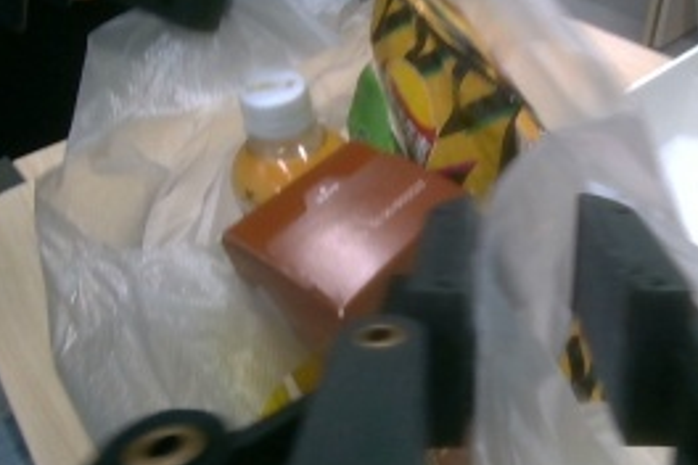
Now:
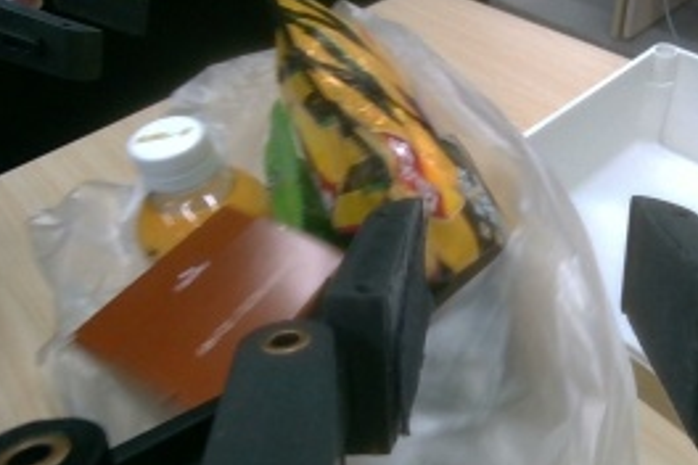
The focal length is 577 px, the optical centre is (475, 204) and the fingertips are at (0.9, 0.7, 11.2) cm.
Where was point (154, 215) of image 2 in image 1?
[252, 160]
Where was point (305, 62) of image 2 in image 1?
[414, 16]
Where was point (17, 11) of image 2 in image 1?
out of view
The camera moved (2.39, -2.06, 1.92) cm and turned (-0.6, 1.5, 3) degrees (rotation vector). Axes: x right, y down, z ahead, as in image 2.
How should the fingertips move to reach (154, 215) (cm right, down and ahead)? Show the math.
Match in image 1: (252, 160)
Lens distortion: small
Corrected for the turn = (252, 160) rotated by (0.6, -1.5, -3) degrees = (232, 166)
Shift in x = 232 - 154 = 78 px
Pixels from centre = 232 - 475 = -243 px
Depth = (focal length * move right - pixels from centre * move ahead) / shift = (577 * 2.39 - (-243) * 1.92) / 78 = (1379.03 - (-466.56)) / 78 = 1845.59 / 78 = 23.7 cm
Right of the camera = (x - centre x) * depth / focal length = (154 - 475) * 23.7 / 577 = -13.2 cm
Down from the camera = (y - centre y) * depth / focal length = (215 - 204) * 23.7 / 577 = 0.5 cm
From the fingertips = (right, down, depth) - fingertips = (-13.2, 0.5, 23.7) - (0.9, 0.7, 11.2) = (-14.1, -0.2, 12.5) cm
If I closed now, would that point be between the fingertips? no
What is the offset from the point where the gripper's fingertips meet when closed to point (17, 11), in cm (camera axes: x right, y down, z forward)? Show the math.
Match in image 1: out of view, so can't triangulate
Depth ~ 22.2 cm
Right of the camera ~ -17.9 cm
Down from the camera ~ -7.5 cm
From the fingertips = (right, down, depth) - fingertips = (-17.9, -7.5, 22.2) - (0.9, 0.7, 11.2) = (-18.8, -8.2, 11.0) cm
If I closed now, would that point be between the fingertips? no
